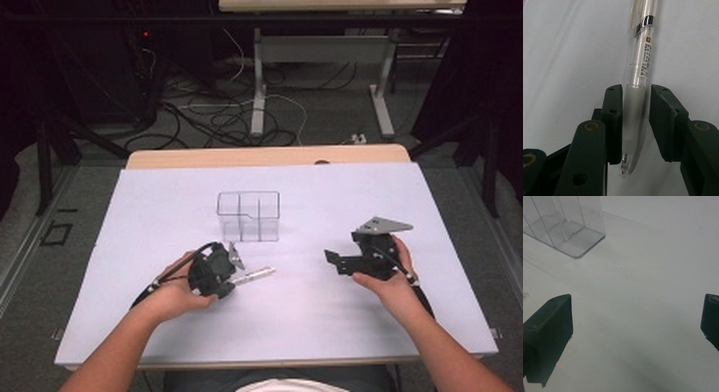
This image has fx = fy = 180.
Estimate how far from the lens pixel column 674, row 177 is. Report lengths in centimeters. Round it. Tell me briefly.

Roughly 11 centimetres from the viewpoint.

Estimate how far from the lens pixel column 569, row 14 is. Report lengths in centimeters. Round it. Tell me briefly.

Roughly 12 centimetres from the viewpoint.

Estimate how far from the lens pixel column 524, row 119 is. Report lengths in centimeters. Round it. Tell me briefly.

Roughly 13 centimetres from the viewpoint.

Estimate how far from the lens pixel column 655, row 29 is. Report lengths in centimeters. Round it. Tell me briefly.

Roughly 11 centimetres from the viewpoint.

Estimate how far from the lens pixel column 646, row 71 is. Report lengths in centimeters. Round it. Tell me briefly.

Roughly 10 centimetres from the viewpoint.

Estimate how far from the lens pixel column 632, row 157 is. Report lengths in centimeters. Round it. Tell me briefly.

Roughly 11 centimetres from the viewpoint.

